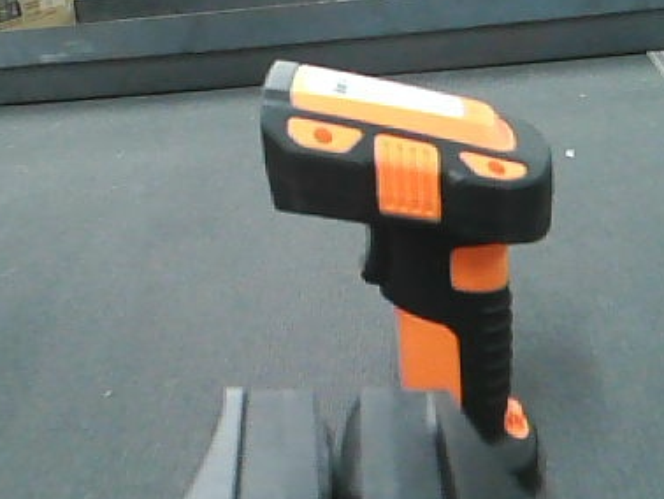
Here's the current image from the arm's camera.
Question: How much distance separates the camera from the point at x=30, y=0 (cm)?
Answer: It's 101.3 cm away.

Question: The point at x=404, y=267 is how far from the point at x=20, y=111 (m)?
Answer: Roughly 0.696 m in a straight line.

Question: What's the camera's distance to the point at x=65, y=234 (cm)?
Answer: Maybe 63.2 cm.

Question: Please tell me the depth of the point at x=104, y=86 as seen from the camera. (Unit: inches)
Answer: 34.8 in, roughly.

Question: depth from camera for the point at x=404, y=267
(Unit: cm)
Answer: Roughly 30.6 cm from the viewpoint.

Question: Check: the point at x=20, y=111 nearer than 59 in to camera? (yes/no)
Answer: Yes.

